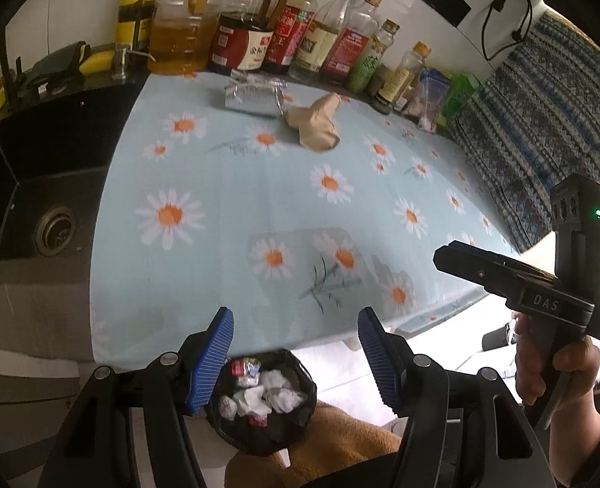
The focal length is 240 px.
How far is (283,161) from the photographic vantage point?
280 mm

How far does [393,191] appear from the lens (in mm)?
336

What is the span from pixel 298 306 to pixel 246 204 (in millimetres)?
109

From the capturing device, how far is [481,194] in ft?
1.727

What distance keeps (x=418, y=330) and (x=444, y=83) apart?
816 mm

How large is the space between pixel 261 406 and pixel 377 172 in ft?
1.790

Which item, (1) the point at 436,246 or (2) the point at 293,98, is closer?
(1) the point at 436,246

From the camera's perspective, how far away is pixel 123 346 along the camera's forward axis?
0.135 m

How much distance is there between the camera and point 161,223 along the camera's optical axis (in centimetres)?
19.1

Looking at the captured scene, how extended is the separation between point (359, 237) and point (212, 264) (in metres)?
0.159

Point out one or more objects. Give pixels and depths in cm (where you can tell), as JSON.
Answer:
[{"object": "black sink", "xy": [39, 208]}, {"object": "crumpled brown paper bag", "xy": [316, 124], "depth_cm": 26.6}, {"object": "crushed foil tray", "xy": [252, 95], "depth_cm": 26.9}, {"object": "black bin", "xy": [296, 422], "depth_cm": 44.8}, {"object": "daisy-print tablecloth", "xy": [257, 208], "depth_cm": 23.5}]

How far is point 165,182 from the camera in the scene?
8.27 inches

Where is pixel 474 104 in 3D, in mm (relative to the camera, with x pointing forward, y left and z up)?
(566, -586, 474)

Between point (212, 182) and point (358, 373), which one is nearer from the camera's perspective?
point (212, 182)

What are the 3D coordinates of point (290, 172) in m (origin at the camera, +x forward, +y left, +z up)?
(0.274, 0.011, 0.082)

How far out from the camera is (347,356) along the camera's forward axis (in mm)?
1107

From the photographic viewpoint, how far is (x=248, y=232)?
22.0 centimetres
